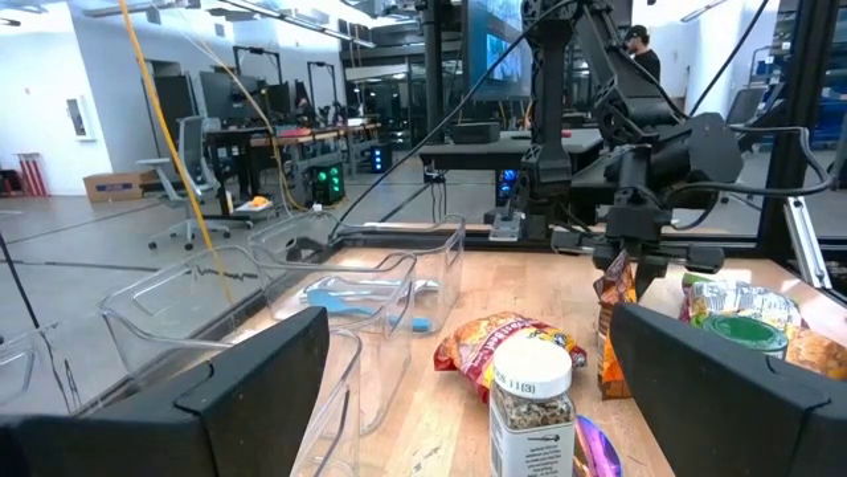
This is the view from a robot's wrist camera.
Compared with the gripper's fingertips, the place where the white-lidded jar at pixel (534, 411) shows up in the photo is lower.
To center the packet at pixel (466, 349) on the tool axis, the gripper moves 2.6 cm right and 17.8 cm down.
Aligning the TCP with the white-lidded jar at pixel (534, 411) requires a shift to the right.
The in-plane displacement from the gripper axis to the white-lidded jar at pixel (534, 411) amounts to 4.9 cm right and 11.5 cm down.
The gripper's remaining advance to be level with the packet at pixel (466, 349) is 25.2 cm.
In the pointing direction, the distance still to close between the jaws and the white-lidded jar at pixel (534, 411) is 9.7 cm.
